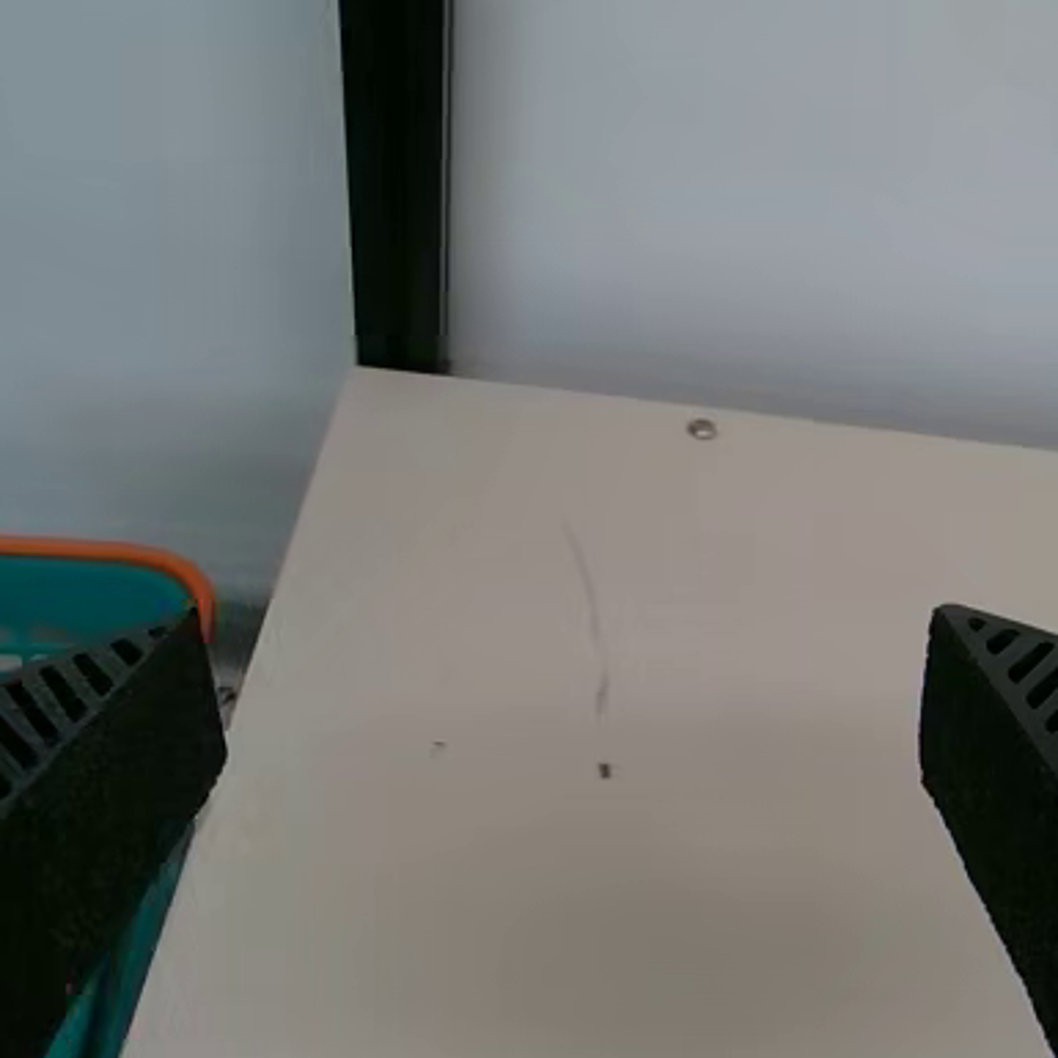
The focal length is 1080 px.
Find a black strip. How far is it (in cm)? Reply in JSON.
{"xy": [408, 210], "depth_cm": 46.3}
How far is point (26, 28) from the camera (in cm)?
44.6
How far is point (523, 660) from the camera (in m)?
0.40
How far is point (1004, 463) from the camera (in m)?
0.54
